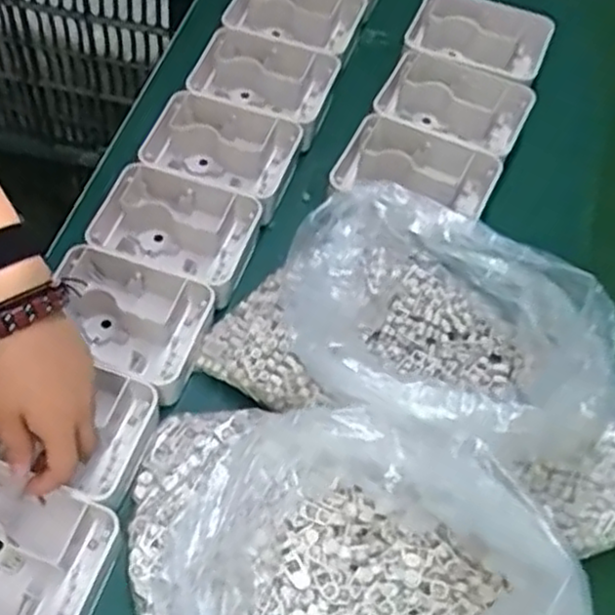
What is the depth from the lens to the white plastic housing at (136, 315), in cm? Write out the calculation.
Edge pixels: (57, 269), (206, 331)
Actual span parallel to the image plane ≈ 13.1 cm
Span in the image = √((206 − 57)² + (331 − 269)²) = 161 px
Focal length ≈ 740 px
Distance from the camera = focal length × actual span ÷ span in the image = 740 × 13.1 ÷ 161 = 60.2 cm
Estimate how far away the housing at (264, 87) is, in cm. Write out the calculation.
Edge pixels: (207, 44), (322, 107)
Actual span parallel to the image plane ≈ 12.9 cm
Span in the image = √((322 − 207)² + (107 − 44)²) = 131 px
Distance from the camera = focal length × actual span ÷ span in the image = 740 × 12.9 ÷ 131 = 72.9 cm
